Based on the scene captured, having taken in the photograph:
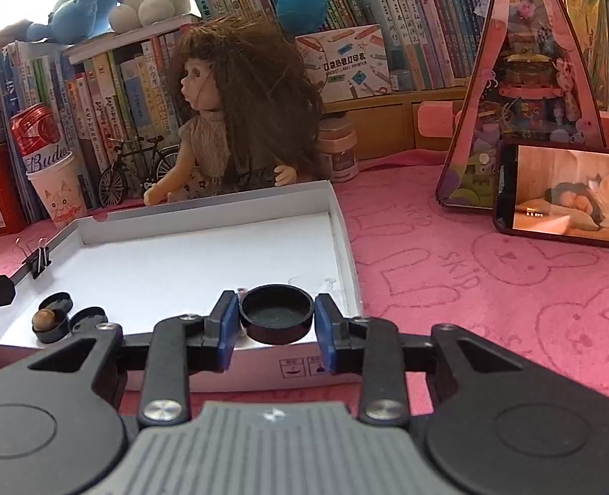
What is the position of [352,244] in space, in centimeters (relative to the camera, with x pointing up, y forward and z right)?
(0.3, 33.7, 4.2)

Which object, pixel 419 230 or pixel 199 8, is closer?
pixel 419 230

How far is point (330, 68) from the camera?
1.528ft

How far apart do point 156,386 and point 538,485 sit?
0.067 m

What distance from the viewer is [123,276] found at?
1.086 ft

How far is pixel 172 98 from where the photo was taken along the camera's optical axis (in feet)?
1.493

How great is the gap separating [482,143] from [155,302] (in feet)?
1.047

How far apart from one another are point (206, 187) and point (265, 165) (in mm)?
91

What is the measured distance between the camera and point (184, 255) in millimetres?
353

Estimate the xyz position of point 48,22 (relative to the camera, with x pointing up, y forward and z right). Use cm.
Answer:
(36.5, 44.2, -42.1)

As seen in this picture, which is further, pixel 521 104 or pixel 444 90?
pixel 444 90

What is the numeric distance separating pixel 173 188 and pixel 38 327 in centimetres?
24.1

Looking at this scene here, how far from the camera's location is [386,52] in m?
0.464

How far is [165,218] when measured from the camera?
0.395 meters

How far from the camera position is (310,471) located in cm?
4.7

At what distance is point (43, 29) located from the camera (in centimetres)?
43.9

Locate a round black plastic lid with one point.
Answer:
(276, 312)

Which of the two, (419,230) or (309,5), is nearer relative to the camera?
(419,230)
